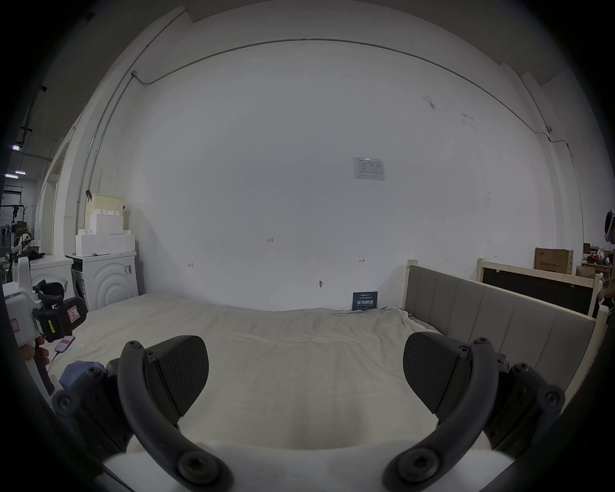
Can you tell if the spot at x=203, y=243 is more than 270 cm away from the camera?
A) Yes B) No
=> B) No
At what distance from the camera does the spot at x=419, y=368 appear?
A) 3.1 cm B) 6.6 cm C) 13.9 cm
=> B) 6.6 cm
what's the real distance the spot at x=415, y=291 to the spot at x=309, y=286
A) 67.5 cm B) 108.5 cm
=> A) 67.5 cm
